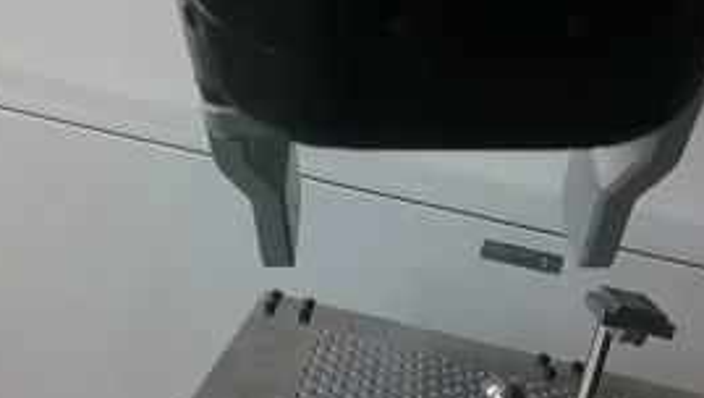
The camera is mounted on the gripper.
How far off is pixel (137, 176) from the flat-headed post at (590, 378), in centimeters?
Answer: 80.8 centimeters.
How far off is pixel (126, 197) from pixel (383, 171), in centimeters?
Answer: 38.5 centimeters.
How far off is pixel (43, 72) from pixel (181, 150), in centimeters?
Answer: 41.0 centimeters.
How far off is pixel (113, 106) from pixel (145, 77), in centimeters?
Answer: 14.1 centimeters.
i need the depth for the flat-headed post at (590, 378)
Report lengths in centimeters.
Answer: 53.5 centimeters.
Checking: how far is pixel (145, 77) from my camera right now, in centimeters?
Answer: 138.8 centimeters.
